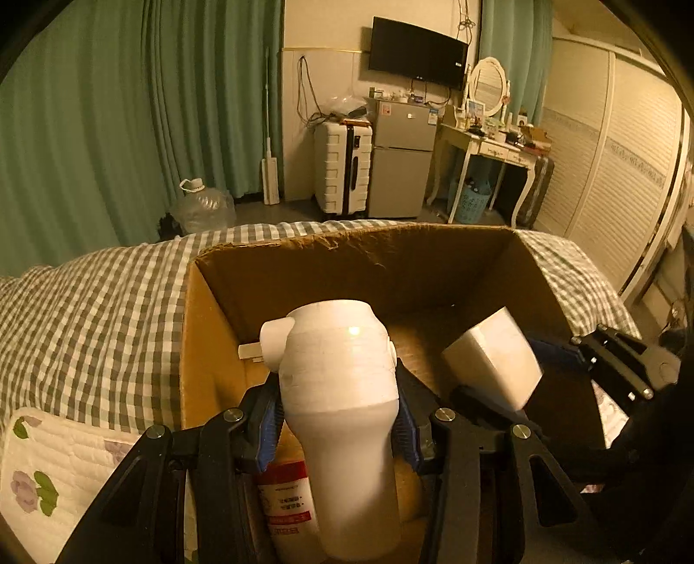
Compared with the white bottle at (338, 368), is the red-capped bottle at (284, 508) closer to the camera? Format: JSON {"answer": false}
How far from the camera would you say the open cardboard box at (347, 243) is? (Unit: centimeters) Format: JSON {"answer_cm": 14.5}
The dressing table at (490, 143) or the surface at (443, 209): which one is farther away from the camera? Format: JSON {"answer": "surface at (443, 209)"}
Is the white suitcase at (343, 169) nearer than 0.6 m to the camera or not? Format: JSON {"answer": false}
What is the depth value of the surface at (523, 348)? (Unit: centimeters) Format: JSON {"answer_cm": 12.2}
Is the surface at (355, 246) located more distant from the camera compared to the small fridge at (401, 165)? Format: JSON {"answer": false}
